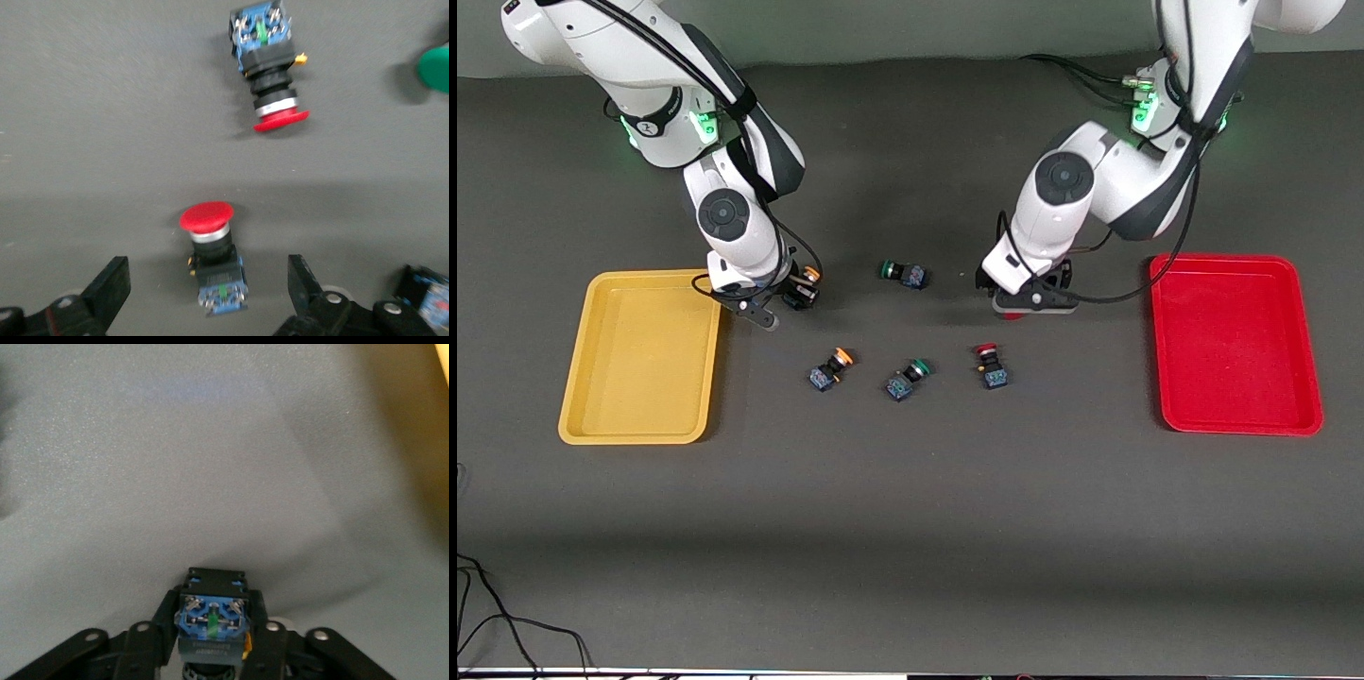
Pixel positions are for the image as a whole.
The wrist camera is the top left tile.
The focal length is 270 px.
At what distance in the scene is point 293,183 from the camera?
0.21m

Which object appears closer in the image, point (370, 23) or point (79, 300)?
point (79, 300)

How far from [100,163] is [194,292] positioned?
13.0 cm

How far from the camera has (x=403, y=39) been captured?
196 mm

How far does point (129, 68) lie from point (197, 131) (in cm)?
6.4

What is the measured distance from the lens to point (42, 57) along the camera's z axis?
0.19 meters

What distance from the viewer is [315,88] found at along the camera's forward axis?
0.20 meters

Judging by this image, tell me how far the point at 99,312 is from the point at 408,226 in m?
0.23

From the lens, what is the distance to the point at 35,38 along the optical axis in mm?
184

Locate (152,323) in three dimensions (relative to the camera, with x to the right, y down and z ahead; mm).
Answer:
(-63, 130, 229)

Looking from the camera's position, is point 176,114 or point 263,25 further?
point 176,114

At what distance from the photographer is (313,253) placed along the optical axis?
0.22 meters

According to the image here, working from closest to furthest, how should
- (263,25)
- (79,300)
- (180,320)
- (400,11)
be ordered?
1. (79,300)
2. (263,25)
3. (400,11)
4. (180,320)

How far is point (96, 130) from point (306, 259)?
0.634 feet

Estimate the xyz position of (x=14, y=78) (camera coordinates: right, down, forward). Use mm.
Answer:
(-148, -64, 188)

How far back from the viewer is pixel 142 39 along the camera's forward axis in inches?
7.39

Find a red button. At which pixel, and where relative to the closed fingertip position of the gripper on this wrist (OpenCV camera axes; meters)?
[211, 246], offset (0.000, -0.010, 0.025)

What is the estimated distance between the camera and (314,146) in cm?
20.8
